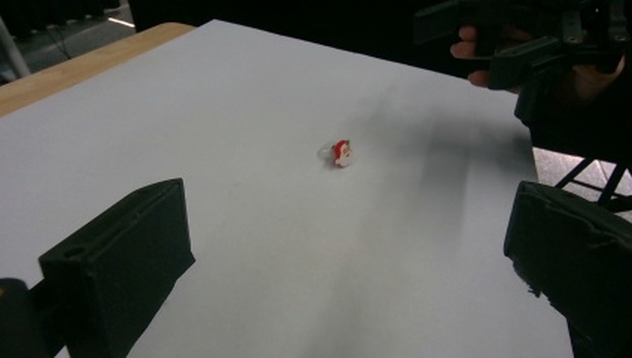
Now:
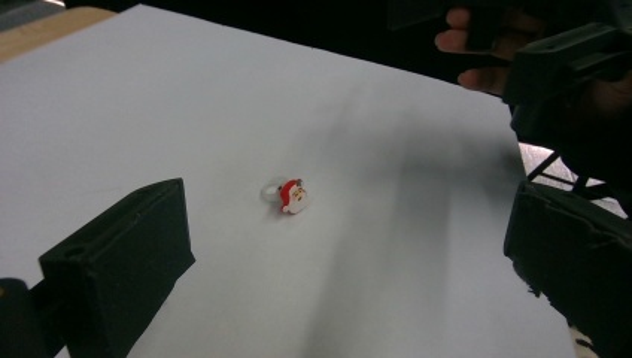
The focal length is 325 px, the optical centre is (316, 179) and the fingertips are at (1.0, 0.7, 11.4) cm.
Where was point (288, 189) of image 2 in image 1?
[339, 146]
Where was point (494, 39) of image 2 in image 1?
[495, 47]
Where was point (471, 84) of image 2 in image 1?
[480, 82]
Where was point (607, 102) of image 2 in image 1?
[584, 91]
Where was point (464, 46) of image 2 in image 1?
[473, 53]
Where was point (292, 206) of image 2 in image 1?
[342, 160]
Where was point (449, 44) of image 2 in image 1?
[461, 52]
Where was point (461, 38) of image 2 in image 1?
[470, 47]
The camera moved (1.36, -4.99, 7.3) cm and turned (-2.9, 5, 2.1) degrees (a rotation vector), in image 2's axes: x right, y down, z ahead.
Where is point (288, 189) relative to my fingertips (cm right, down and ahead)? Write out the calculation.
In image 1: (339, 146)
Lens distortion: small
With the camera's turn undone = (339, 146) rotated by (2.9, -5, -2.1) degrees = (309, 129)
Shift in y = 129 - 189 = -60 px
Pixels from centre = 129 - 179 = -50 px
Depth = (focal length * move down - pixels from centre * move ahead) / shift = (325 * (-4.99) - (-50) * 7.3) / (-60) = (-1621.75 - (-365)) / (-60) = -1256.75 / (-60) = 20.9 cm
Right of the camera = (x - centre x) * depth / focal length = (288 - 316) * 20.9 / 325 = -1.8 cm
Down from the camera = (y - centre y) * depth / focal length = (189 - 179) * 20.9 / 325 = 0.6 cm
Offset = (right, down, depth) - fingertips = (-1.8, 0.6, 20.9) - (1.0, 0.7, 11.4) = (-2.8, -0.1, 9.5) cm
Between the fingers? no
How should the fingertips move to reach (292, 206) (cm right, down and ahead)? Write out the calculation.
In image 1: (342, 160)
Lens distortion: small
With the camera's turn undone = (342, 160) rotated by (2.9, -5, -2.1) degrees = (313, 143)
Shift in y = 143 - 206 = -63 px
Pixels from centre = 143 - 179 = -36 px
Depth = (focal length * move down - pixels from centre * move ahead) / shift = (325 * (-4.99) - (-36) * 7.3) / (-63) = (-1621.75 - (-262.8)) / (-63) = -1358.95 / (-63) = 21.6 cm
Right of the camera = (x - centre x) * depth / focal length = (292 - 316) * 21.6 / 325 = -1.6 cm
Down from the camera = (y - centre y) * depth / focal length = (206 - 179) * 21.6 / 325 = 1.8 cm
Offset = (right, down, depth) - fingertips = (-1.6, 1.8, 21.6) - (1.0, 0.7, 11.4) = (-2.6, 1.1, 10.2) cm
Between the fingers? no
